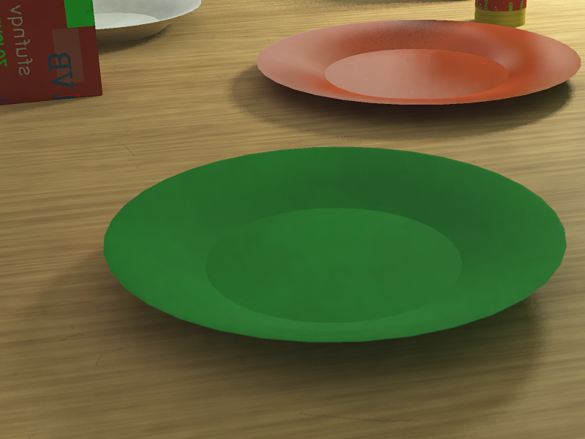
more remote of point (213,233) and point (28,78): point (28,78)
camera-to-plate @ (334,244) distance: 48.5 centimeters
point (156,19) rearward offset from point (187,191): 42.2 centimeters
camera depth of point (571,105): 68.4 centimeters
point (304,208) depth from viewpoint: 52.5 centimeters
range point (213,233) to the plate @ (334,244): 6.1 centimeters
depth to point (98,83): 73.0 centimeters
